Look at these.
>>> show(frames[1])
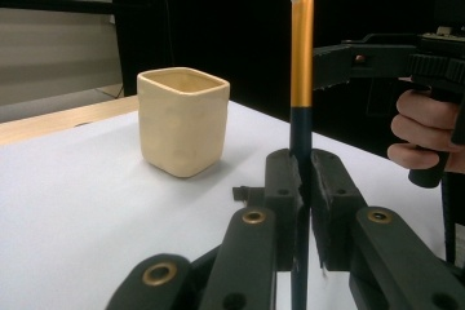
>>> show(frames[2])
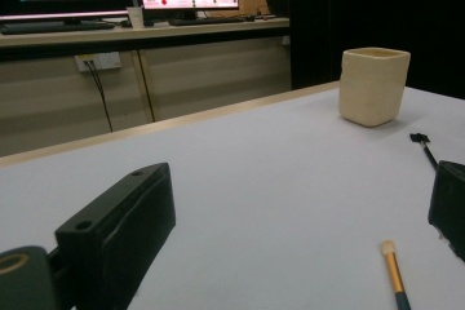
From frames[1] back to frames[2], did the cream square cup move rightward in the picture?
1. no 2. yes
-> 2. yes
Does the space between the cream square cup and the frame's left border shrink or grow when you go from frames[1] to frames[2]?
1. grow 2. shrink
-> 1. grow
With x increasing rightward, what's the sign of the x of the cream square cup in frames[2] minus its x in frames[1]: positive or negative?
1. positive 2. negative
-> 1. positive
